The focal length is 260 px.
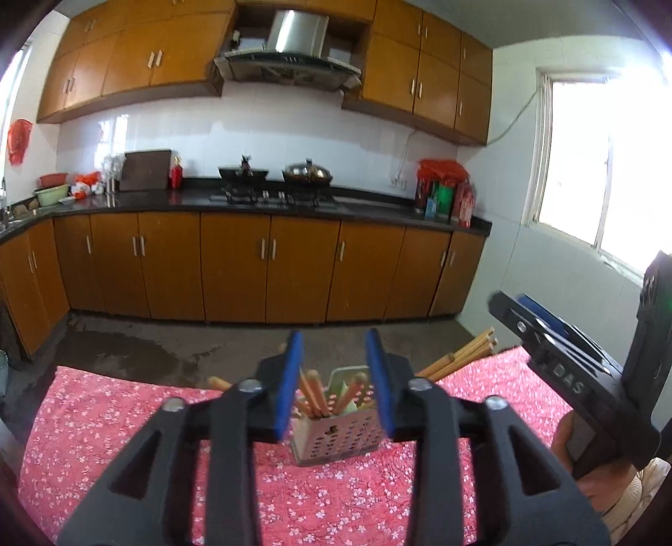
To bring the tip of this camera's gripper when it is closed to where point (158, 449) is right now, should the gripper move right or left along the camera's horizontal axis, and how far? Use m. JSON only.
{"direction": "left", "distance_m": 0.048}

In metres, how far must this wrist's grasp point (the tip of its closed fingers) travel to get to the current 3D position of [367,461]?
0.30

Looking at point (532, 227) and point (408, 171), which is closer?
point (532, 227)

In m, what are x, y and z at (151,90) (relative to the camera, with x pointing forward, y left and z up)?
(0.977, 1.136, 1.139)

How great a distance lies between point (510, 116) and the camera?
1323mm

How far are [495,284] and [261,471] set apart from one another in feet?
6.17

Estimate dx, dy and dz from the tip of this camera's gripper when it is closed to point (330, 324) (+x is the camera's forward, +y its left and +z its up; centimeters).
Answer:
(158.5, 2.5, -30.4)

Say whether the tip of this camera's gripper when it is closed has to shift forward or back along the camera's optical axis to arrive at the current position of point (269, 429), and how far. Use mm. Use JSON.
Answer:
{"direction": "back", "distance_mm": 66}

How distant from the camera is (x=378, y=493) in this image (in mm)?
250

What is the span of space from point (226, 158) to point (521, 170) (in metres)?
2.07

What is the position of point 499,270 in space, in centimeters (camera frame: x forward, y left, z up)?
(160.0, -119.4, 2.4)

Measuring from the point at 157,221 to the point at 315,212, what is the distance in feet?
2.81

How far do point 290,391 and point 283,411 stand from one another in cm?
1.1

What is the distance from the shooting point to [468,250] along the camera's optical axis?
5.589 ft

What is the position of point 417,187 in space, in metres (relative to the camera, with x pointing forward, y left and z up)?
(1.959, -0.679, 0.713)

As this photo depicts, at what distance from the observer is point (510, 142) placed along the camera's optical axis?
1386 millimetres

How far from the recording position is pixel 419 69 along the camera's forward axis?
127.0cm

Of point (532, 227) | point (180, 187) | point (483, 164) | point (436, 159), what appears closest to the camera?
point (532, 227)

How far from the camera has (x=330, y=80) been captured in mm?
1320

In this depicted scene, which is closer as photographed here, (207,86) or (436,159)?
(207,86)

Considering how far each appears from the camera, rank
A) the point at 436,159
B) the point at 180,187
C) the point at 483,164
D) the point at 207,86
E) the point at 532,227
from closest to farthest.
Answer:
the point at 207,86, the point at 532,227, the point at 180,187, the point at 483,164, the point at 436,159

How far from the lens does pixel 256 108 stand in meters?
1.47

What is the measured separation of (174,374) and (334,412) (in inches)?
47.54

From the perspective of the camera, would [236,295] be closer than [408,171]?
Yes

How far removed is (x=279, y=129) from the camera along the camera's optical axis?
158.0cm

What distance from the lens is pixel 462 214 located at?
1.72 metres

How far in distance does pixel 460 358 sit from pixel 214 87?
5.848 ft
